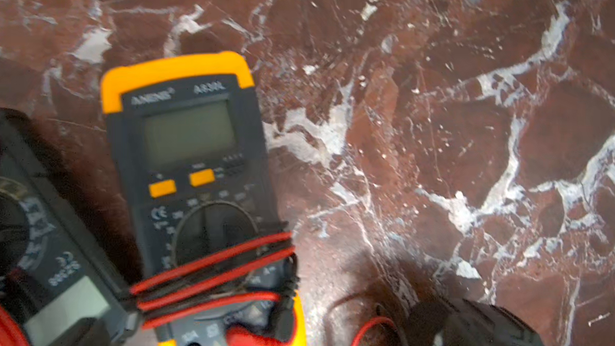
Trading the positions of the big round dial at 4,226 and the yellow-cased multimeter at 205,204, which of them, the yellow-cased multimeter at 205,204 or the big round dial at 4,226, moves to the right?
Answer: the big round dial
To slide the yellow-cased multimeter at 205,204 toward the big round dial at 4,226, which way should I push it, right or left, from the camera's view?
Answer: left
